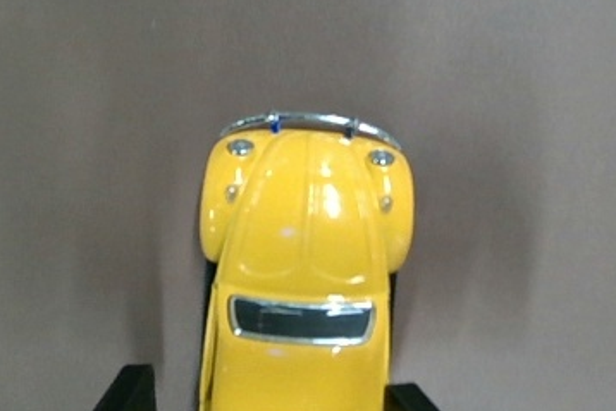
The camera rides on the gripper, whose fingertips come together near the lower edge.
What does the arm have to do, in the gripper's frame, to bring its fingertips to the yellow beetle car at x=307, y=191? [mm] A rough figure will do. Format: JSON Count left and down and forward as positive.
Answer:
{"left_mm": -8, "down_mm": -56, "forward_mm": -21}
